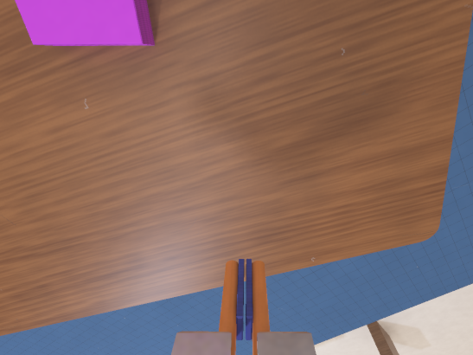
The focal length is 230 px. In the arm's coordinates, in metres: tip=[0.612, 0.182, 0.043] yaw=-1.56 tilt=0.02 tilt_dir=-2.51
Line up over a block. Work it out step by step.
Block: pixel (86, 19)
Going straight down, the gripper lands at: (245, 184)
Error right in the image ≈ -0.066 m
Error up in the image ≈ 0.085 m
Image right, in the arm's axes = (cos(yaw), sin(yaw)) = (cos(-1.56), sin(-1.56)) = (0.011, -1.000)
Image up, in the arm's axes = (-sin(yaw), cos(yaw)) = (1.000, 0.011)
Move = error right × image right + error up × image up = -0.066 × (0.011, -1.000) + 0.085 × (1.000, 0.011) = (0.084, 0.067) m
Target = tip + move = (0.612, 0.182) + (0.084, 0.067) = (0.696, 0.249) m
Distance to move = √(0.084² + 0.067²) = 0.107 m
Lined up before the move (within 0.02 m)? 0.107 ≥ 0.02, so no
